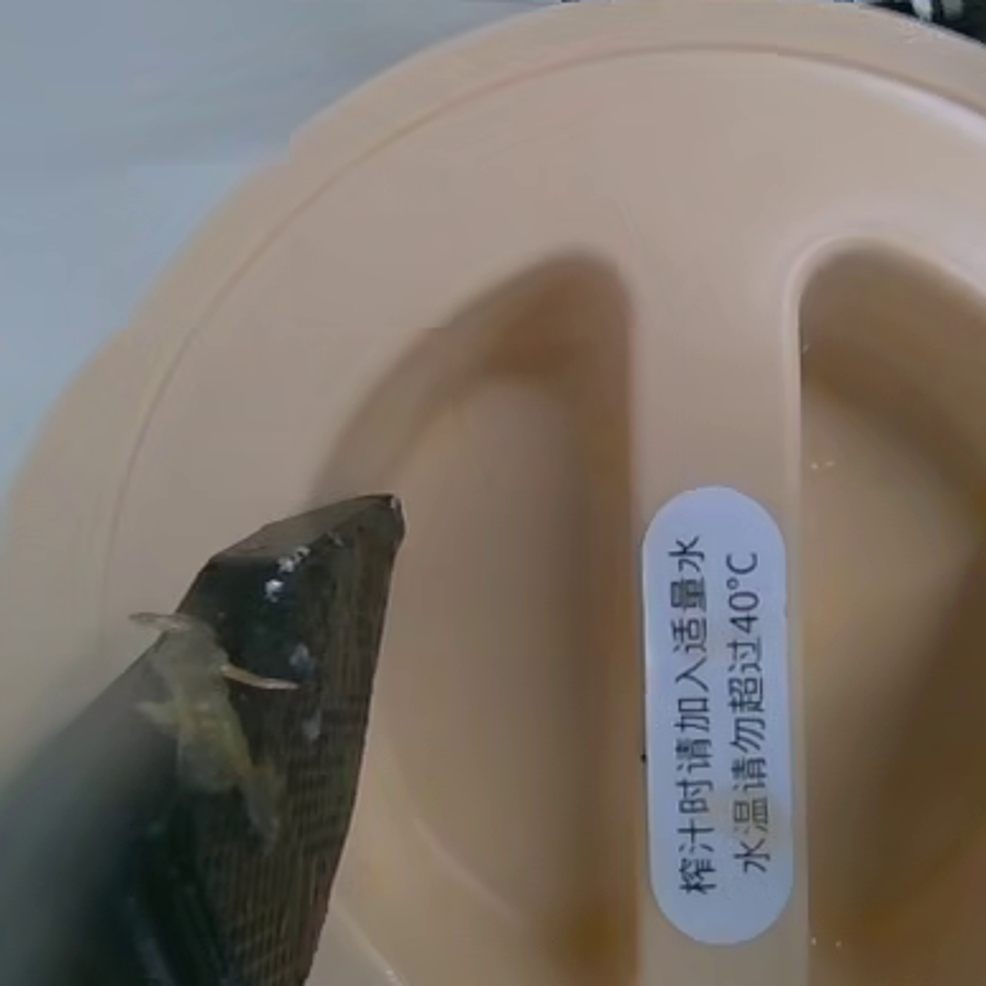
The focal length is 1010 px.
(1) Tell me the width of the white printed label in the real world. (Unit: m) Number only.
Solution: 0.012
(2) Determine the length of the white printed label. (Unit: m) Number only.
Solution: 0.039
(3) From this vantage point, how far off is the white printed label in m? Number only.
Solution: 0.087
(4) The lid at pixel (628, 252) and the white printed label at pixel (712, 550): distance in m? Number only.
Solution: 0.031
